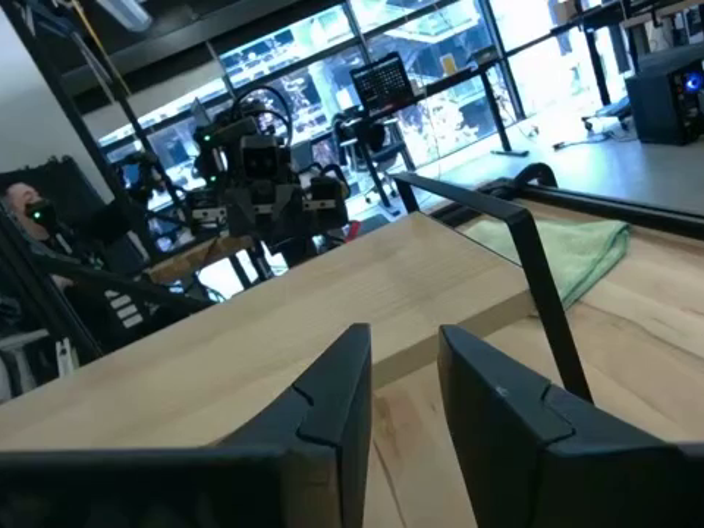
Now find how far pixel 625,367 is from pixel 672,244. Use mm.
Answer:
196 millimeters
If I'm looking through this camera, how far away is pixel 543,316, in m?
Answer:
0.203 meters
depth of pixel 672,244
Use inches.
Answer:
18.2 inches
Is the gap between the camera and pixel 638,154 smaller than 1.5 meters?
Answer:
no
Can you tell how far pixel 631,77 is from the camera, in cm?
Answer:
346.7 centimeters
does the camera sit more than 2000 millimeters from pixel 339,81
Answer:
yes
